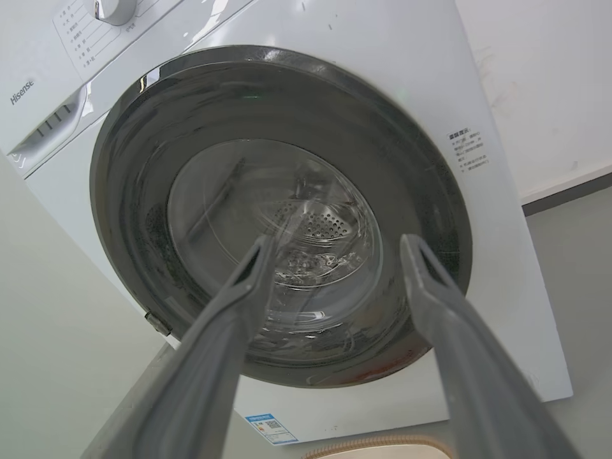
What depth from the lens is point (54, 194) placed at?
19.45 inches

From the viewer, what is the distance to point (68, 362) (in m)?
1.23

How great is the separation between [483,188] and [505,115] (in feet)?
2.11

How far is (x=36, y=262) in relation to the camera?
1193mm

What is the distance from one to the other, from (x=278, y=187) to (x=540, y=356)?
1.541 ft

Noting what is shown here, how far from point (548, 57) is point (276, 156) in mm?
799

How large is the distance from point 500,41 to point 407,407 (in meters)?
0.88

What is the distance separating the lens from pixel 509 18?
2.331 ft

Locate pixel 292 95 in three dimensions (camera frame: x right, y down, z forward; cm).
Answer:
(-1.4, -13.2, 31.1)

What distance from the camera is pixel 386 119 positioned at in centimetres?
29.1

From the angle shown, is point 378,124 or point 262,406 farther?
point 262,406

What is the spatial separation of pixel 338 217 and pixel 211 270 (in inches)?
8.99

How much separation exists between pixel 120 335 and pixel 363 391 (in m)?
1.16

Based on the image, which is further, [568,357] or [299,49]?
[568,357]

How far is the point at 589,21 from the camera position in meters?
0.67

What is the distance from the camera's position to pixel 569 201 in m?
0.88

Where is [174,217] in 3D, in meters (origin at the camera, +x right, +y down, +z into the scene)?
(-0.189, -0.017, 0.473)

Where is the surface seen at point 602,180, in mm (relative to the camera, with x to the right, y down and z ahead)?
(866, -143, 828)

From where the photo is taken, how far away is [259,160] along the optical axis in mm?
420

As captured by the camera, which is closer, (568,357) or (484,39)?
(568,357)

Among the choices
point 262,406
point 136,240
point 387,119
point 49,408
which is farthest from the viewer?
point 49,408

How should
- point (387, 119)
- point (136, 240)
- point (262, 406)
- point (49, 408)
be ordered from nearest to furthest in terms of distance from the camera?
point (387, 119) < point (136, 240) < point (262, 406) < point (49, 408)

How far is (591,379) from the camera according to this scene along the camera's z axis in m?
0.50
